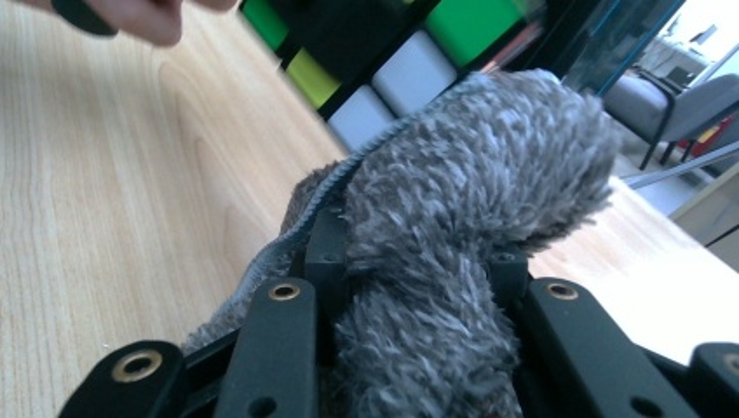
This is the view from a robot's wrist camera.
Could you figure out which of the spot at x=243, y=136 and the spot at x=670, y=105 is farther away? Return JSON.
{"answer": "spot at x=670, y=105"}
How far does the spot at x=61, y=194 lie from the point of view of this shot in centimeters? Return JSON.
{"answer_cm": 17.1}
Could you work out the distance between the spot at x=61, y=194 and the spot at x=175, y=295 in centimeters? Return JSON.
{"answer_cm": 7.4}
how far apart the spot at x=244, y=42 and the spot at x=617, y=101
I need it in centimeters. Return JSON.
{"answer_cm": 310.2}
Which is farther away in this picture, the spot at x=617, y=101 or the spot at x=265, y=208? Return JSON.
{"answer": "spot at x=617, y=101"}
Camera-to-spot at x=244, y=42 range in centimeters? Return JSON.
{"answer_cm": 34.6}
